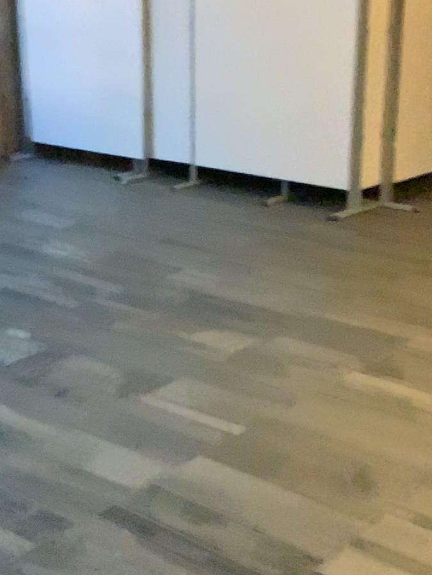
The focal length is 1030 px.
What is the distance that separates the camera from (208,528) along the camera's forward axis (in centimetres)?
272

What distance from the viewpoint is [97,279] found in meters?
4.73

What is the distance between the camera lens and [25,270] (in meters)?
4.85

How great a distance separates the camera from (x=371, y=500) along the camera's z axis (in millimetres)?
2872

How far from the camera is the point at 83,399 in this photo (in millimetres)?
3505

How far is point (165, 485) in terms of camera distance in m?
2.93

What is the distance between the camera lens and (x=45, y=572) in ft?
8.27

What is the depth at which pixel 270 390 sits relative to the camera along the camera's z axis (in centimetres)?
358
